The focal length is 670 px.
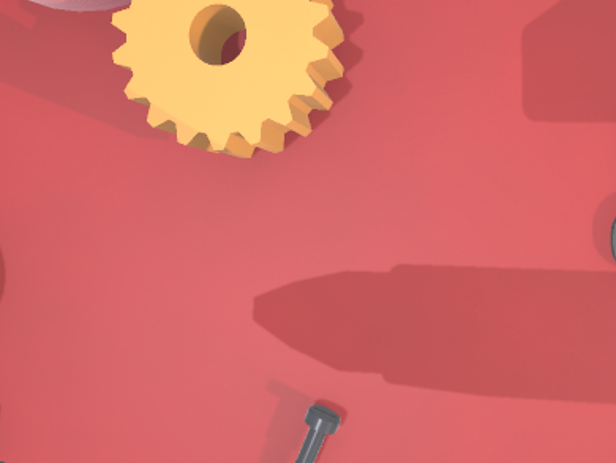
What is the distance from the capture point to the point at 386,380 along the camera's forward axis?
0.182m

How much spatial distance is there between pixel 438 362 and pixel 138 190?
9.7 centimetres

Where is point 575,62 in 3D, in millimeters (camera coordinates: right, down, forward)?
(68, -43, 170)

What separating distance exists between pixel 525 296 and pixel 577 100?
2.03 inches

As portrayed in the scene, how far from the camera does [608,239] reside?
6.65 inches

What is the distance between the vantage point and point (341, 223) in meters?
0.183

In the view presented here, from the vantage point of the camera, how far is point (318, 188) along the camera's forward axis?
184 mm

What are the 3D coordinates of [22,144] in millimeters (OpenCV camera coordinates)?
(-82, -25, 202)

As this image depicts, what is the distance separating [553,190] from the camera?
17.1cm

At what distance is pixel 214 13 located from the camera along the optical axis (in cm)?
17.1

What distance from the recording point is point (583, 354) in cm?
17.1

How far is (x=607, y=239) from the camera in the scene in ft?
0.554
